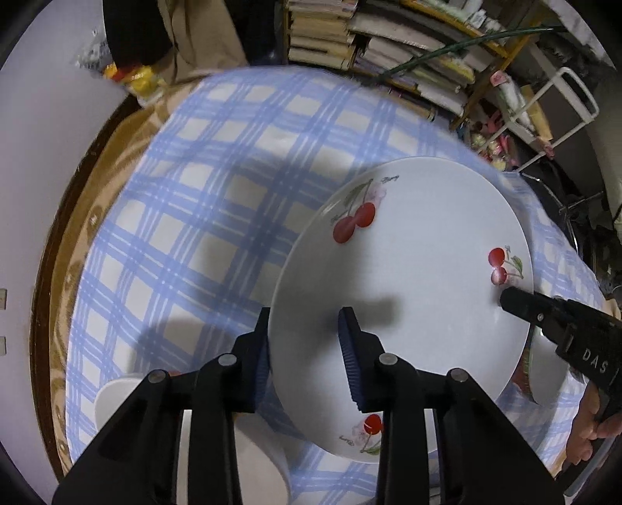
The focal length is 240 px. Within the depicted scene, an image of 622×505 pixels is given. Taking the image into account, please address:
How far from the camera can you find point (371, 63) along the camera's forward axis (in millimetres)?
579

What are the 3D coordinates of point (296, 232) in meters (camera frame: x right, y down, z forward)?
(-0.008, -0.015, 0.174)

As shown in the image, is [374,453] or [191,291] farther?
[191,291]

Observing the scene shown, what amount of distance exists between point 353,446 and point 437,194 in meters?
0.157

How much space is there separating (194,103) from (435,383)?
0.308 m

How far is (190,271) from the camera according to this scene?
0.160m

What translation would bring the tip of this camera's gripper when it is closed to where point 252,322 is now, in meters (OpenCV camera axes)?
(-0.037, 0.012, 0.025)

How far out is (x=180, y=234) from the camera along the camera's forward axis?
0.166 meters

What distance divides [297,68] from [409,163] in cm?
23.3

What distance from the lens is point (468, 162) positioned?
20.3 centimetres

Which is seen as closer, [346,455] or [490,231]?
[346,455]

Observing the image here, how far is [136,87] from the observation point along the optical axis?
503mm

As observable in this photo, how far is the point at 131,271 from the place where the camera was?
6.34 inches

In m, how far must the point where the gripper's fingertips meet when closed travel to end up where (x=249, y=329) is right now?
0.050

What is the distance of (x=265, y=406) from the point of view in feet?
0.464

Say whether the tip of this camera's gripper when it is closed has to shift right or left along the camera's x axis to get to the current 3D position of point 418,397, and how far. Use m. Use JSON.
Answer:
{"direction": "right", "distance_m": 0.033}

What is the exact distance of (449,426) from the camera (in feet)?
0.159

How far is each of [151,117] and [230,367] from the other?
29.8cm

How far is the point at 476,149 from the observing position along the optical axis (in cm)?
62.7

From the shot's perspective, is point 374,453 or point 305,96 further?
point 305,96

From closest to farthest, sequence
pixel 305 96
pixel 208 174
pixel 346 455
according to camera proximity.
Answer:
1. pixel 346 455
2. pixel 208 174
3. pixel 305 96

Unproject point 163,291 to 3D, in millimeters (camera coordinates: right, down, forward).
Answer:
(-109, 29, 156)

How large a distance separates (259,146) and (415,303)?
0.552ft

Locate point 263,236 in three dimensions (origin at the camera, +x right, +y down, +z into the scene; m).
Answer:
(-0.031, -0.012, 0.169)

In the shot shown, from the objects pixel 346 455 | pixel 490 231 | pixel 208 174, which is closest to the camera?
pixel 346 455

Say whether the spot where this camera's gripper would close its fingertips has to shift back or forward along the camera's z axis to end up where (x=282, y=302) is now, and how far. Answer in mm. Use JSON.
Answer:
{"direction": "back", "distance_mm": 26}

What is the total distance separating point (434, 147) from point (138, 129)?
0.340 metres
